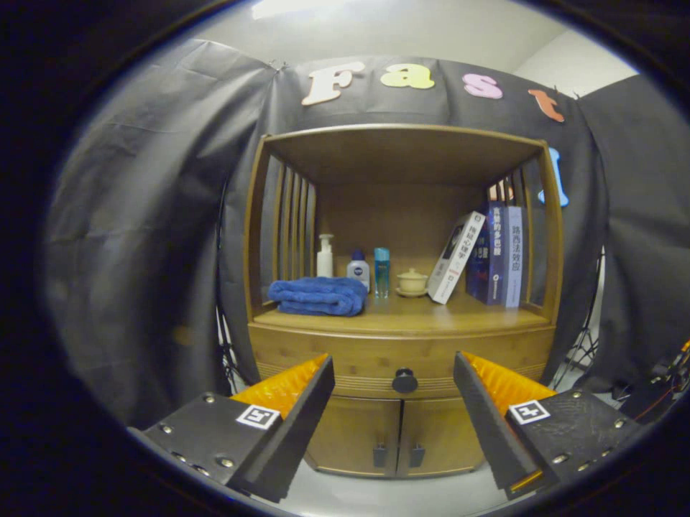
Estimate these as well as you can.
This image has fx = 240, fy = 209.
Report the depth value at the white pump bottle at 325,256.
about 66.5 centimetres
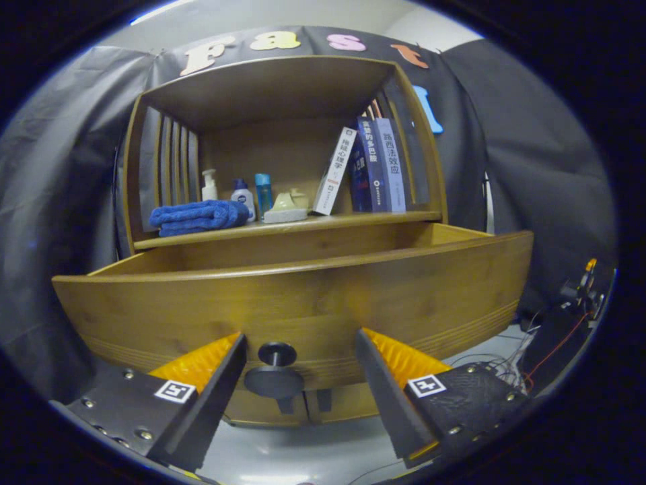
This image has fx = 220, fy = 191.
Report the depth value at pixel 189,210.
about 34.2 centimetres
